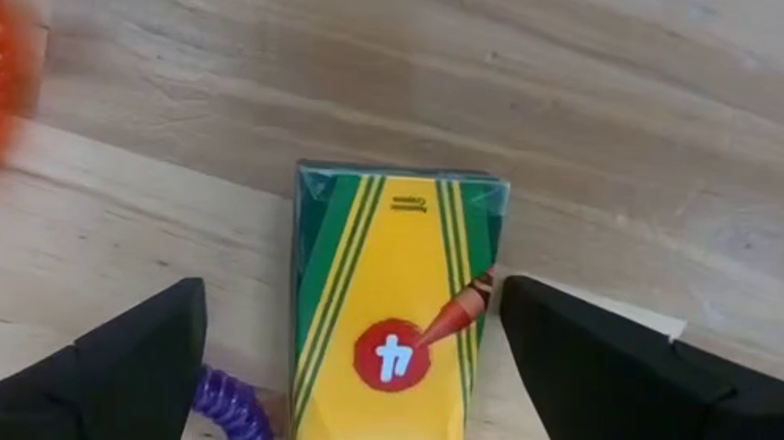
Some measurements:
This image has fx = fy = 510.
How do I reposition the tool tip sideways and up or down so it's aimed at the purple coil at (228, 404)? (in cm) Answer in JSON. Count right and down as positive.
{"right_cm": -3.0, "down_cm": 2.3}

what is distance of the purple coil at (228, 404) to the camera
(in cm) Answer in JSON.
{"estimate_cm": 11.0}

